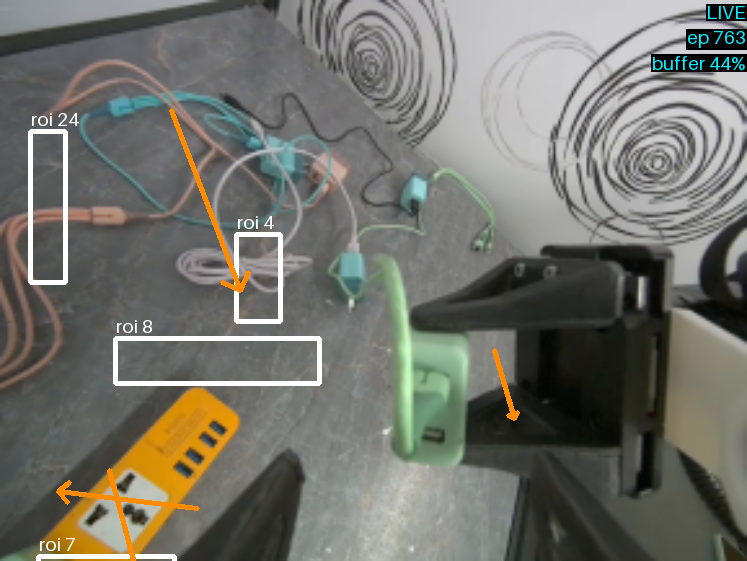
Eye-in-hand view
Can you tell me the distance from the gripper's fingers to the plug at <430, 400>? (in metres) 0.02 meters
